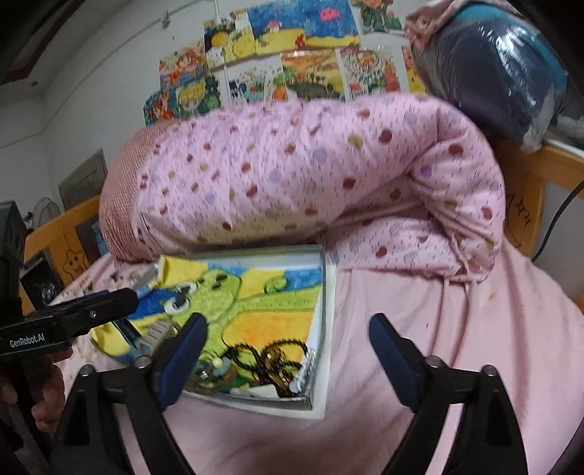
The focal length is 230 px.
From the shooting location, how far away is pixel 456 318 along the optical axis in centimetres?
19.8

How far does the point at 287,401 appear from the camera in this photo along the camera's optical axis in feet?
0.518

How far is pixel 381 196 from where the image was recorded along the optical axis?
0.334 m

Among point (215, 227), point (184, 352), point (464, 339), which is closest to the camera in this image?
point (184, 352)

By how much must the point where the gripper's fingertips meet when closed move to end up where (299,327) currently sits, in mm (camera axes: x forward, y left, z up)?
(136, -13, -53)

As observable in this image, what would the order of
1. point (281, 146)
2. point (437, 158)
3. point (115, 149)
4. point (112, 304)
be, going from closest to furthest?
point (112, 304) → point (437, 158) → point (281, 146) → point (115, 149)

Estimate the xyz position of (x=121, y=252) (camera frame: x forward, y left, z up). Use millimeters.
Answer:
(479, 443, 5)

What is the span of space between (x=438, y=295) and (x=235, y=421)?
0.919 ft

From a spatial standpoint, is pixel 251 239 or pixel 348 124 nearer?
pixel 348 124

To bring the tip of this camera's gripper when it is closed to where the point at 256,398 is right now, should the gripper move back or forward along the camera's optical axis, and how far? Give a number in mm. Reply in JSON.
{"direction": "forward", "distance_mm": 31}

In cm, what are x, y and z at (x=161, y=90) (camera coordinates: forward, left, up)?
(83.8, 69.8, 90.0)

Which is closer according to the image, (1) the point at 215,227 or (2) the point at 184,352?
(2) the point at 184,352

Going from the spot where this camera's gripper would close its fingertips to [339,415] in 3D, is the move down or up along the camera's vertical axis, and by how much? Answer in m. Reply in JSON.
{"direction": "down", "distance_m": 0.104}

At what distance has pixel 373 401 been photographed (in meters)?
0.158

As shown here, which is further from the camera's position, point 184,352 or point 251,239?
point 251,239

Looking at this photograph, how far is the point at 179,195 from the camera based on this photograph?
372 millimetres

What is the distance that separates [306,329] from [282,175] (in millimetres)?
202

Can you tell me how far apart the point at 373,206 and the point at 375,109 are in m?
0.161

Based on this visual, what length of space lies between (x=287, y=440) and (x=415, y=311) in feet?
0.659

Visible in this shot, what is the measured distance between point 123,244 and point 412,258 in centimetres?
62.6

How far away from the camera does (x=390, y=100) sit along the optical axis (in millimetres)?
224

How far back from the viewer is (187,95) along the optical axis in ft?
2.811

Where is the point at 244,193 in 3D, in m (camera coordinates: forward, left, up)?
(0.318, 0.064, 0.089)

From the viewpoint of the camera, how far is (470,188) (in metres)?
0.212

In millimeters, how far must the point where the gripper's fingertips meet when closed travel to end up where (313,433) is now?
119

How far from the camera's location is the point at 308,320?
274 millimetres
